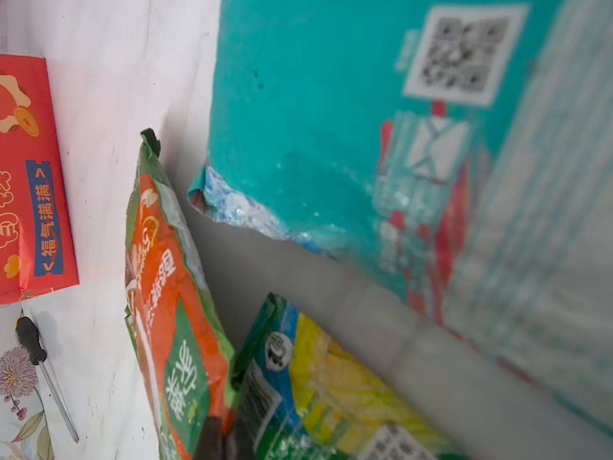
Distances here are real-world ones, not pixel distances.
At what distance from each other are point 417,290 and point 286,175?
3.6cm

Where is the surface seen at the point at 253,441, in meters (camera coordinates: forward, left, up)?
(0.105, 0.017, -0.061)

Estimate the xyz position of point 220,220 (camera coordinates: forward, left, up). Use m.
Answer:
(0.113, 0.029, 0.003)

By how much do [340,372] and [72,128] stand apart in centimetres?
28.4

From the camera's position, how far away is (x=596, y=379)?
0.215 ft

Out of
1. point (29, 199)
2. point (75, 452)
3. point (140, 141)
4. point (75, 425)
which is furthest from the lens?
point (75, 452)

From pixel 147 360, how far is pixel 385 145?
5.01 inches

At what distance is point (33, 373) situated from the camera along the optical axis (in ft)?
1.930

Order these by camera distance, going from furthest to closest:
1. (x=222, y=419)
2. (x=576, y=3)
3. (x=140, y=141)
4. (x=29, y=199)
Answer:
(x=29, y=199)
(x=140, y=141)
(x=222, y=419)
(x=576, y=3)

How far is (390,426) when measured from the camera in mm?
93

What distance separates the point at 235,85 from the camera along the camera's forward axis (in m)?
0.085

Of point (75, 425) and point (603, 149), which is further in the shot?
point (75, 425)

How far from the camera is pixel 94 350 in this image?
29.6cm

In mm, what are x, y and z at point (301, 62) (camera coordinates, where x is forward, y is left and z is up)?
(72, 2, 31)

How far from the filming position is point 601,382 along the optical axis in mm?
65

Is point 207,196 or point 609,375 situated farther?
point 207,196

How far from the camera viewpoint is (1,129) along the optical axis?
0.786 ft

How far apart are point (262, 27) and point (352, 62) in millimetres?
25

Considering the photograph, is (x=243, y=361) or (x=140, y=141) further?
(x=140, y=141)

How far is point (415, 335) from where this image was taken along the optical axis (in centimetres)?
10.6

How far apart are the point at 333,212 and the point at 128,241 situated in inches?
4.84

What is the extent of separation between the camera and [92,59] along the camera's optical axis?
0.705 feet

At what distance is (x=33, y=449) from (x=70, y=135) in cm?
63.9
